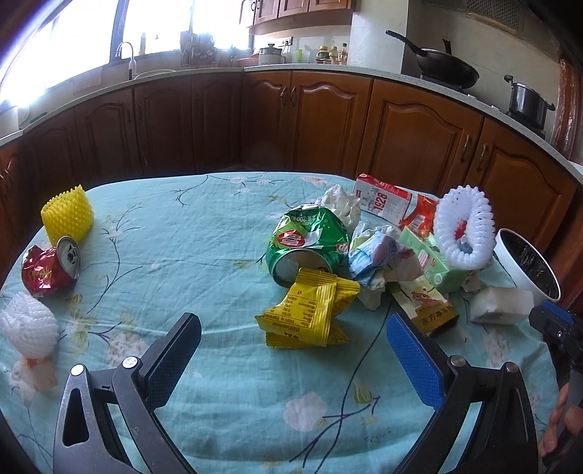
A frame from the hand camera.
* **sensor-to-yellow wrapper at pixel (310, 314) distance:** 139 millimeters
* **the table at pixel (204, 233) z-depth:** 255 millimeters
